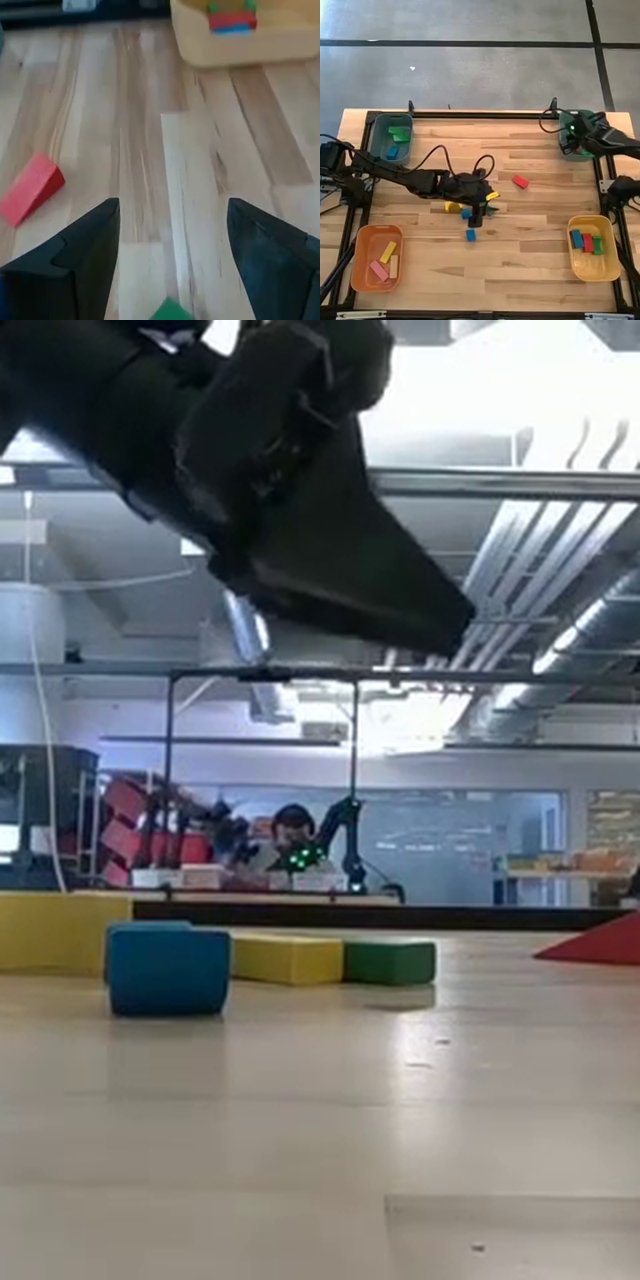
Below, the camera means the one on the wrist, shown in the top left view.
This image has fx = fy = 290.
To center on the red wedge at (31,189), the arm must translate left.
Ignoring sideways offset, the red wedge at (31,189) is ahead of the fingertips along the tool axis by 5.2 inches.
